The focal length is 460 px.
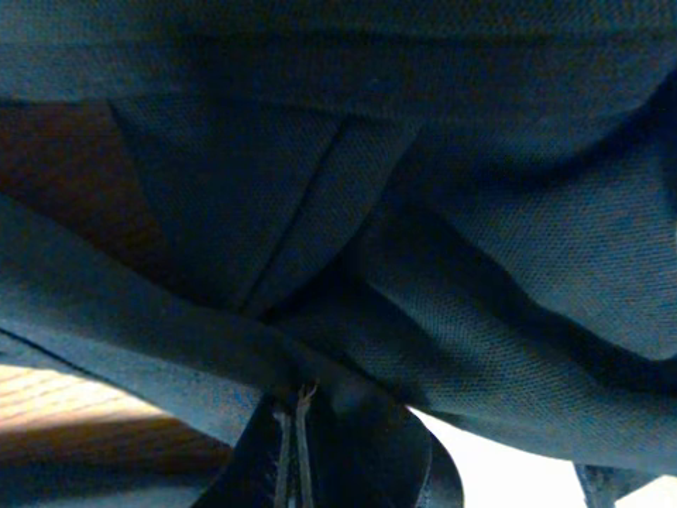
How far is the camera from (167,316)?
0.102 m

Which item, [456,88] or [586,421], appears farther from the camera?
[586,421]

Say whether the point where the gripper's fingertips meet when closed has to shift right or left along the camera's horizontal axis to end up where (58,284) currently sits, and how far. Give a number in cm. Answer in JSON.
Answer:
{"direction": "left", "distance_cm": 5.4}

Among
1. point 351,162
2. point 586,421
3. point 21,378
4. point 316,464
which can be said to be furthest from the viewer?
point 21,378

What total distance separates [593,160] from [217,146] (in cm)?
7.3

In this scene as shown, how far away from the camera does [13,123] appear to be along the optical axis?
0.101 metres

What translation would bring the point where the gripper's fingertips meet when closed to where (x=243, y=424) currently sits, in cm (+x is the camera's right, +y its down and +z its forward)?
(-1.5, 1.0, 2.2)

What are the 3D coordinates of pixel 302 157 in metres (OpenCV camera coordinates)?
(-0.007, -0.018, 0.087)

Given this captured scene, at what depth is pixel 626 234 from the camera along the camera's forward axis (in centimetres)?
9.5

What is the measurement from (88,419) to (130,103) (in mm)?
116

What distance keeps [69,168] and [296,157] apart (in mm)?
61

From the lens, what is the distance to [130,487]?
0.501 feet

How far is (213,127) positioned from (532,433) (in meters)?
0.102

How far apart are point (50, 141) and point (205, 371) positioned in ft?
0.218

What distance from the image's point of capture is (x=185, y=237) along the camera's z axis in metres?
0.098

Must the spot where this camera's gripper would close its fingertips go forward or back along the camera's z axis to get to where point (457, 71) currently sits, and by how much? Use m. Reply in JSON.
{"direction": "back", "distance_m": 0.018}

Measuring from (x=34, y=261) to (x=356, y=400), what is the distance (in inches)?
3.19

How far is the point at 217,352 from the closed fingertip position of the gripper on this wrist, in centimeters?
2.3

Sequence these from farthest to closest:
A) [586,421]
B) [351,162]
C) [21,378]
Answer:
[21,378] → [586,421] → [351,162]

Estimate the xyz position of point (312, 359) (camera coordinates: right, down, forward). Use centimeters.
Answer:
(-0.6, 2.4, 10.6)

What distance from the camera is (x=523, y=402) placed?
0.351ft

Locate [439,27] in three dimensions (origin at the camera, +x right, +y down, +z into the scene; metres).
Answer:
(0.015, -0.035, 0.071)

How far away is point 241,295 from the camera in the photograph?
10.2cm

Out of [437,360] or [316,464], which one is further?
[437,360]

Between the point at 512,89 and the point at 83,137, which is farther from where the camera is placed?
the point at 83,137

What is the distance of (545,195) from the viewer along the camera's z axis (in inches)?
3.81

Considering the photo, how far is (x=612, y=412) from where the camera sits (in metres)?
0.110
